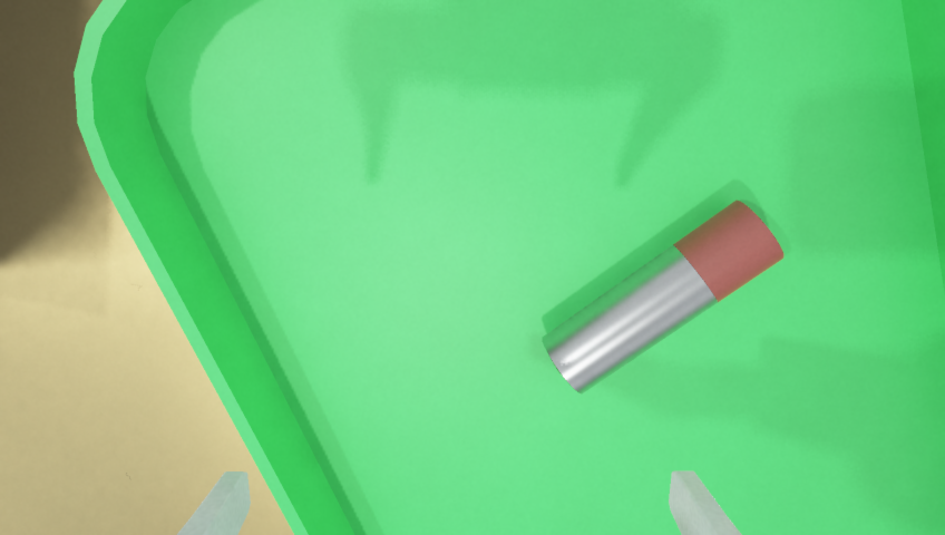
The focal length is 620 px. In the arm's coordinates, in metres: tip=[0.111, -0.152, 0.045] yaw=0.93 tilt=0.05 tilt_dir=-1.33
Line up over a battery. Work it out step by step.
Battery: at (662, 295)
Where the gripper would land: (471, 284)
Error right in the image ≈ 0.054 m
Error up in the image ≈ 0.004 m
Image right, in the arm's axes = (cos(yaw), sin(yaw)) = (cos(0.93), sin(0.93)) = (0.598, 0.802)
Image up, in the arm's axes = (-sin(yaw), cos(yaw)) = (-0.802, 0.598)
Move = error right × image right + error up × image up = 0.054 × (0.598, 0.802) + 0.004 × (-0.802, 0.598) = (0.029, 0.046) m
Goal = tip + move = (0.111, -0.152) + (0.029, 0.046) = (0.140, -0.106) m
Distance to move = √(0.029² + 0.046²) = 0.054 m
Lined up to begin with (within 0.02 m)? 0.054 ≥ 0.02, so no
